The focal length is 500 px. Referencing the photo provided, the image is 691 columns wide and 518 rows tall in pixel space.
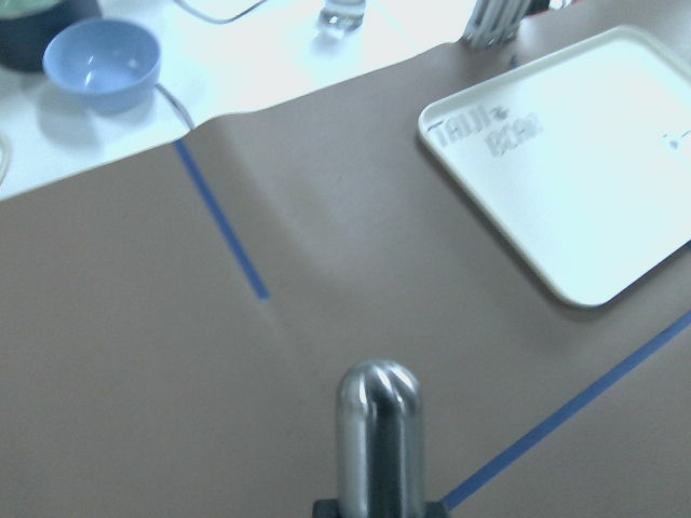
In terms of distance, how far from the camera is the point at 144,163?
43.0 centimetres

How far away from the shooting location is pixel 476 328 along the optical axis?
39.3 centimetres

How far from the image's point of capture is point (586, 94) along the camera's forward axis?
51.6cm

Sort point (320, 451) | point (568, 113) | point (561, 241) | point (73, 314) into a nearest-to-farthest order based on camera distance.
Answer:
1. point (320, 451)
2. point (73, 314)
3. point (561, 241)
4. point (568, 113)

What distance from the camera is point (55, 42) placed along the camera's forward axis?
21.51 inches

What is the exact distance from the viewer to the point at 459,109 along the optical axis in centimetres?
49.1

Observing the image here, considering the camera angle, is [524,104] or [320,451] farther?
[524,104]

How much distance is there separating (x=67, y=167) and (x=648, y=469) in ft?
1.930

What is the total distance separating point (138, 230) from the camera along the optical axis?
401 millimetres

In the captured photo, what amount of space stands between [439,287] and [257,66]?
0.397 meters

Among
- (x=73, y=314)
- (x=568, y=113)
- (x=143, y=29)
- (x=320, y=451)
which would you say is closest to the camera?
(x=320, y=451)

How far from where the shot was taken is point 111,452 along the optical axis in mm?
330

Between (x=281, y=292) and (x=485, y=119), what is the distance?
0.874ft

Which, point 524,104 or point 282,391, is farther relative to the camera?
point 524,104

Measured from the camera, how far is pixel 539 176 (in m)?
0.464

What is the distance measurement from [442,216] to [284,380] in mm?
193

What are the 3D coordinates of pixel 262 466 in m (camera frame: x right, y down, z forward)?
(-0.055, 0.137, 0.335)

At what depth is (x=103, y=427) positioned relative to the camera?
0.335 metres

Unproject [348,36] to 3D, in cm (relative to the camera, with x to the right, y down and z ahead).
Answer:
(0.3, -30.2, 67.0)

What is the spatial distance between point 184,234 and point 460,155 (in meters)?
0.256

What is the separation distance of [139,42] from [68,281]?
0.335 m

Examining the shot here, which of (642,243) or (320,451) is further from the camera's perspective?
(642,243)

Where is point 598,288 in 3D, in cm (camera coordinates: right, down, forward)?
(20.9, 2.2, 41.6)
